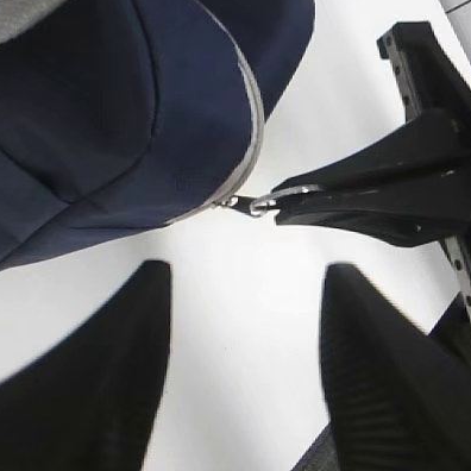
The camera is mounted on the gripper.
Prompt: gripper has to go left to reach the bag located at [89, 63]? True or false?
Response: True

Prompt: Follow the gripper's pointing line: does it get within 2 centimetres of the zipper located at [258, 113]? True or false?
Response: True

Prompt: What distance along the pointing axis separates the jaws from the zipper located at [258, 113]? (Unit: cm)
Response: Approximately 12.2 centimetres

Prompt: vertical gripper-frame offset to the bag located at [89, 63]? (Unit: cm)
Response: Up by 3.5 centimetres

